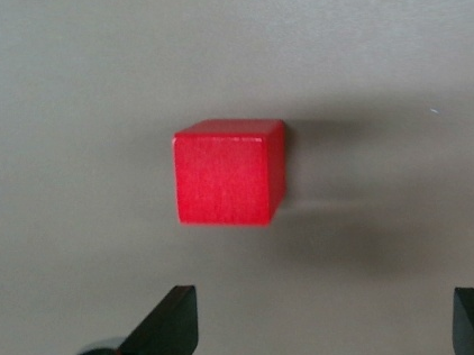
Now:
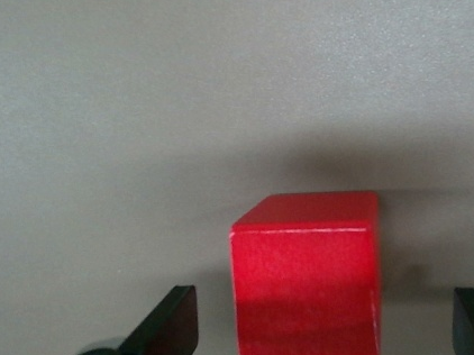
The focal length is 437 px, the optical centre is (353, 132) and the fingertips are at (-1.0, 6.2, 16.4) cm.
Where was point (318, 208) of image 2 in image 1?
[236, 126]
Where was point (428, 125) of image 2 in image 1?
[322, 74]
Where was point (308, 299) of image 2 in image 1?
[224, 183]
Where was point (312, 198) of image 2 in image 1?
[235, 121]
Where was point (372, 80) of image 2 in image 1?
[282, 40]
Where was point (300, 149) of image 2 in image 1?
[229, 87]
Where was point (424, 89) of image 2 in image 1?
[319, 48]
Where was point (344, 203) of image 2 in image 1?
[255, 124]
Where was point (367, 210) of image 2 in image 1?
[270, 129]
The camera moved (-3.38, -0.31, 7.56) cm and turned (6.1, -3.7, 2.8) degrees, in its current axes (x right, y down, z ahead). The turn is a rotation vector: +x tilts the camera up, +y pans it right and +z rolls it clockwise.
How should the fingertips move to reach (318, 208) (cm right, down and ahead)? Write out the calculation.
Same point in image 1: (236, 126)
Lens distortion: small
Corrected for the turn = (236, 126) rotated by (-6.1, 3.7, -2.8) degrees = (266, 177)
Disparity in x = 266 − 318 = -52 px
Pixels from centre = 266 − 353 = -87 px
Depth = (focal length × move right − pixels from centre × move ahead) / disparity = (437 × (-3.38) − (-87) × 7.56) / (-52) = (-1477.06 − (-657.72)) / (-52) = -819.34 / (-52) = 15.8 cm
Right of the camera = (x − centre x) × depth / focal length = (318 − 353) × 15.8 / 437 = -1.3 cm
Down from the camera = (y − centre y) × depth / focal length = (208 − 132) × 15.8 / 437 = 2.7 cm
From the fingertips = (right, down, depth) − fingertips = (-1.3, 2.7, 15.8) − (-1.0, 6.2, 16.4) = (-0.3, -3.5, -0.6) cm
Between the fingers? no
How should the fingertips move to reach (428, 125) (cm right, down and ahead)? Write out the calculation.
Same point in image 1: (322, 74)
Lens distortion: small
Corrected for the turn = (322, 74) rotated by (-6.1, 3.7, -2.8) degrees = (349, 122)
Disparity in x = 349 − 428 = -79 px
Pixels from centre = 349 − 353 = -4 px
Depth = (focal length × move right − pixels from centre × move ahead) / disparity = (437 × (-3.38) − (-4) × 7.56) / (-79) = (-1477.06 − (-30.24)) / (-79) = -1446.82 / (-79) = 18.3 cm
Right of the camera = (x − centre x) × depth / focal length = (428 − 353) × 18.3 / 437 = 3.1 cm
Down from the camera = (y − centre y) × depth / focal length = (125 − 132) × 18.3 / 437 = -0.3 cm
From the fingertips = (right, down, depth) − fingertips = (3.1, -0.3, 18.3) − (-1.0, 6.2, 16.4) = (4.1, -6.5, 1.9) cm
Between the fingers? no
